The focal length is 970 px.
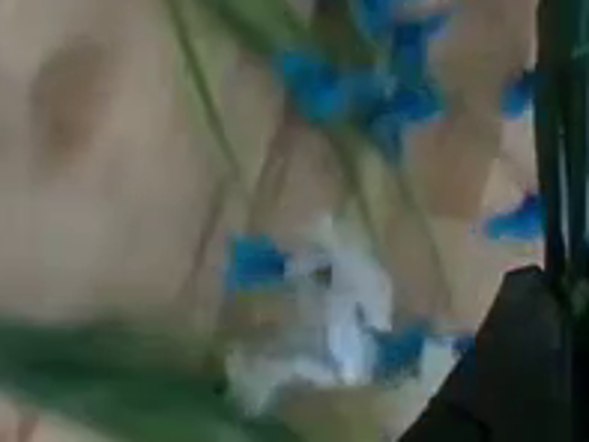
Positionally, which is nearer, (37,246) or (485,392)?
(485,392)

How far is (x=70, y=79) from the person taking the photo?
289 mm

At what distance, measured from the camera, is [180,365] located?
319mm

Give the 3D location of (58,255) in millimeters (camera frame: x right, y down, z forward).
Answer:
(-66, 9, 300)

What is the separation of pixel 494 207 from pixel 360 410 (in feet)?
0.289

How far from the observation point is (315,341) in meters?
0.341

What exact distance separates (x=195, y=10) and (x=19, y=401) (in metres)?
0.124

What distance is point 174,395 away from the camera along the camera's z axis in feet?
1.032

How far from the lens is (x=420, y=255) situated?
0.351 m

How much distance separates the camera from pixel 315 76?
30.9 cm

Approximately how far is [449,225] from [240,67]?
9.9 cm

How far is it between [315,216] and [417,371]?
0.075 m

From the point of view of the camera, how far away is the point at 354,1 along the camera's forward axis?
0.982ft

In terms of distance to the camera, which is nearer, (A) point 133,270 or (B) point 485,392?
(B) point 485,392

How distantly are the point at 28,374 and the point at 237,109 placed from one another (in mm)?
97

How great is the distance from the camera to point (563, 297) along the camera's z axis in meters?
0.095

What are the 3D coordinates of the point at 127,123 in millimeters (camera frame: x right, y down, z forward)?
(-47, -29, 299)

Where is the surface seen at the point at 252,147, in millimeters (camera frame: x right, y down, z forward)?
(-12, -23, 315)

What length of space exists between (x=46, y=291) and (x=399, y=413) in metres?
0.131

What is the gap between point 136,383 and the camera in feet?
1.017
